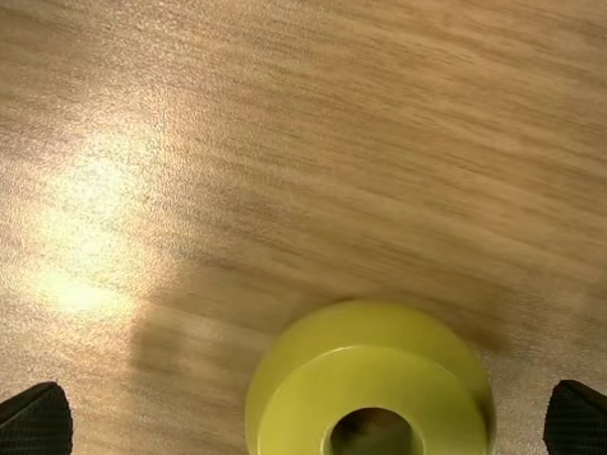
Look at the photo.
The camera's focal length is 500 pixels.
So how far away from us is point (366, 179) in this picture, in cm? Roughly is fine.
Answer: 10
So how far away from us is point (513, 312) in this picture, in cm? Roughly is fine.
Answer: 10
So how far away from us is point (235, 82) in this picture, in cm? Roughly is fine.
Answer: 10
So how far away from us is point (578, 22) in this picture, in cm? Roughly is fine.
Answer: 9
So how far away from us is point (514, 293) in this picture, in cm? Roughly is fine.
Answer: 10
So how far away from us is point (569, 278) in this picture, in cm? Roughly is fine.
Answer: 10
